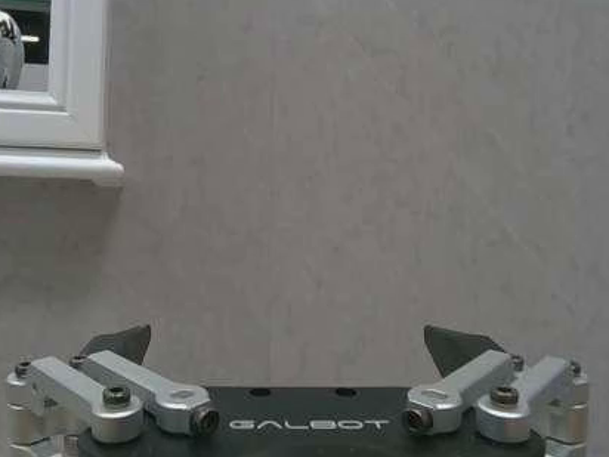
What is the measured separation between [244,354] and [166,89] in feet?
0.940

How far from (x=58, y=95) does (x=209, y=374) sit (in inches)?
12.47

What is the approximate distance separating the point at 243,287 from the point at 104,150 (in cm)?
21.4

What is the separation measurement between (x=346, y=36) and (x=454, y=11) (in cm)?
14.1

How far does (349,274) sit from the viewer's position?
2.118 ft

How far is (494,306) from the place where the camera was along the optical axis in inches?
27.86

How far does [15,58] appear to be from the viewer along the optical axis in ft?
1.658

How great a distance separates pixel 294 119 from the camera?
61.9 cm

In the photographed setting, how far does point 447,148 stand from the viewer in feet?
2.227

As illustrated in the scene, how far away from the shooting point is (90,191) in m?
0.564

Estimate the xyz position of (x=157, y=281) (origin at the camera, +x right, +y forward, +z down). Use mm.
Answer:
(-150, 585, 54)

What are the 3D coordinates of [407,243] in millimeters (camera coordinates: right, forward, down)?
(115, 667, 16)

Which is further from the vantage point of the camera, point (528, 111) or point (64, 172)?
point (528, 111)

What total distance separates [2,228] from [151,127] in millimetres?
176

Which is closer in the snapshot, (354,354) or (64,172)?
(64,172)

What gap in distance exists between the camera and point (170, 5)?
57.6cm

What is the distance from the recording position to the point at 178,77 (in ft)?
1.905

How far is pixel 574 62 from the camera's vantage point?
0.734 m

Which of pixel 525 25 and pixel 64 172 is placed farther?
pixel 525 25

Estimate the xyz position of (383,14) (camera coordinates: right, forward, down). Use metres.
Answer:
(0.088, 0.647, -0.240)

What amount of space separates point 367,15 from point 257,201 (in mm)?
242
